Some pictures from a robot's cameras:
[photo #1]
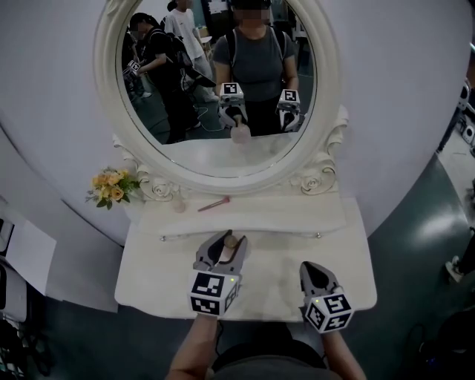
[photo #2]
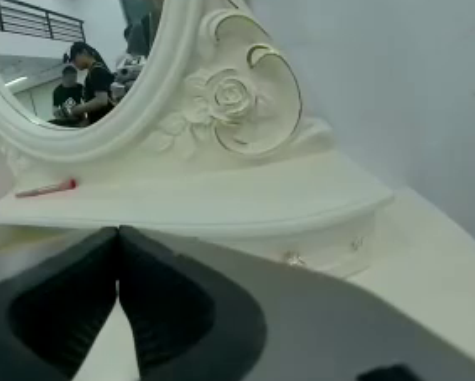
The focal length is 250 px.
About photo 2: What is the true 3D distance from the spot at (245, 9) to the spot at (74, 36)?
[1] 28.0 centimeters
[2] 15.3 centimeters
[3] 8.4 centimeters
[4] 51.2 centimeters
1
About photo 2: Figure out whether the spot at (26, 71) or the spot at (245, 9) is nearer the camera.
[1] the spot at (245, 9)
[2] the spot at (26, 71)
1
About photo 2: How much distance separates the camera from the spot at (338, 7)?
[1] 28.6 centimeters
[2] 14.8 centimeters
1
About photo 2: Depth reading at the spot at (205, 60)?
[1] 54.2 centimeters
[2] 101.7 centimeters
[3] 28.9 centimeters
3
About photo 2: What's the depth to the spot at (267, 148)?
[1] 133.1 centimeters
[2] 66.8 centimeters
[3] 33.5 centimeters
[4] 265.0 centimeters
3
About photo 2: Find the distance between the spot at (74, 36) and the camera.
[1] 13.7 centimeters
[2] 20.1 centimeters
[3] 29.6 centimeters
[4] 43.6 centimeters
3
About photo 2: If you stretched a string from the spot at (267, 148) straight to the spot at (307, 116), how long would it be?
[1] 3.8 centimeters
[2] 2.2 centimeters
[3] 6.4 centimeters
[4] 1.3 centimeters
3
